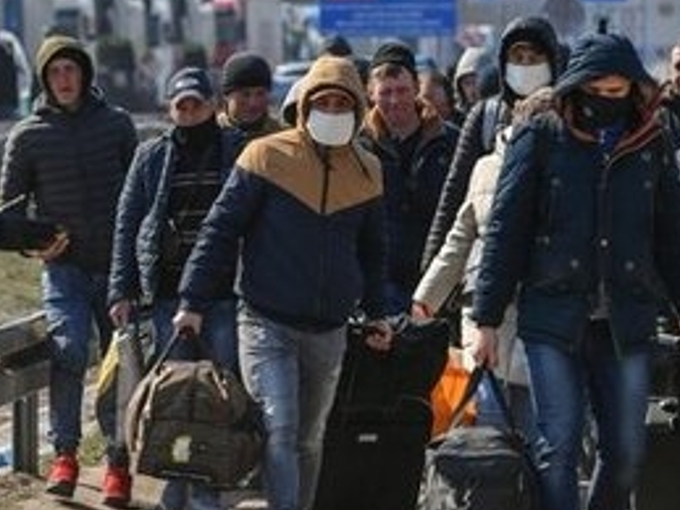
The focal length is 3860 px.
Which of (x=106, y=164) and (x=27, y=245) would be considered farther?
(x=106, y=164)

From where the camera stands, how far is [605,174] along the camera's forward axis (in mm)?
11716

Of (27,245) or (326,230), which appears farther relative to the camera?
(326,230)

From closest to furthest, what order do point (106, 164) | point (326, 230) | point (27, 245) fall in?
point (27, 245) → point (326, 230) → point (106, 164)

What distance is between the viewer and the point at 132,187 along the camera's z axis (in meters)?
14.5

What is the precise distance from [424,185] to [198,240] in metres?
2.08

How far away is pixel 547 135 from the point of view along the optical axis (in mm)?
11734

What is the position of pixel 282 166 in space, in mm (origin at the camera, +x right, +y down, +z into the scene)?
(-194, -296, 13006)

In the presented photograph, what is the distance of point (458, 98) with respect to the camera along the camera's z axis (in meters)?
19.4

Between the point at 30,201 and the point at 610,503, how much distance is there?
160 inches

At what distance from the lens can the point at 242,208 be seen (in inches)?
512

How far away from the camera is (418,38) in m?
55.1

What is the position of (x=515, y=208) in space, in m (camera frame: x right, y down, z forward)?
(0.53, -0.14, 11.72)

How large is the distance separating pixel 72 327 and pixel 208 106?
4.17 feet

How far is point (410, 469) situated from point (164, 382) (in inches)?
41.9

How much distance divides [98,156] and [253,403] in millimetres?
2496

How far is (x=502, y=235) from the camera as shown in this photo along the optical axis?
11715 millimetres

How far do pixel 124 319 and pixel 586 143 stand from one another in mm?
3224

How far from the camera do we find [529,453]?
1221 centimetres

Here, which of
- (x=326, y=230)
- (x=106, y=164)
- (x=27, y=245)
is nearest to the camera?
(x=27, y=245)

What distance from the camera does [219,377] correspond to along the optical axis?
42.7 ft

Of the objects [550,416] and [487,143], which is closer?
[550,416]

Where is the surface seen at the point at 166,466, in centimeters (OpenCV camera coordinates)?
(-59, 72, 1309)
